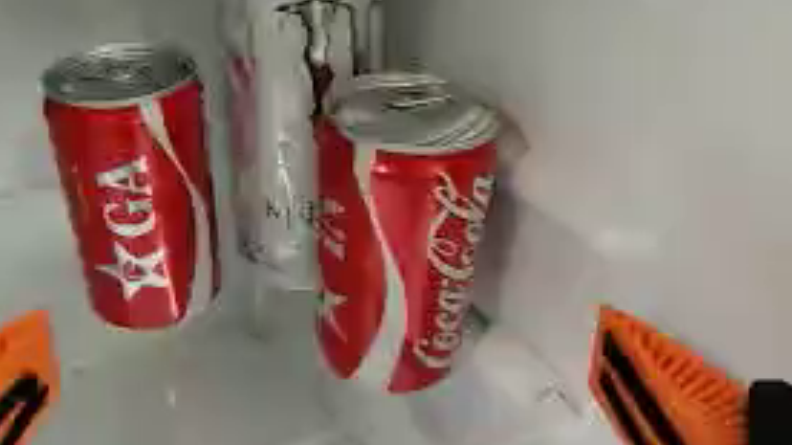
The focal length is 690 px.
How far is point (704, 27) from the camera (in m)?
0.164
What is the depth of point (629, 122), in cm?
19.0
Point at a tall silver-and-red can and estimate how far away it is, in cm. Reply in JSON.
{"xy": [400, 142], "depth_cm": 20.1}
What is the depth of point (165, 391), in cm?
44.3
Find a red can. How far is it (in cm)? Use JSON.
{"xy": [127, 113], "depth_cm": 22.9}
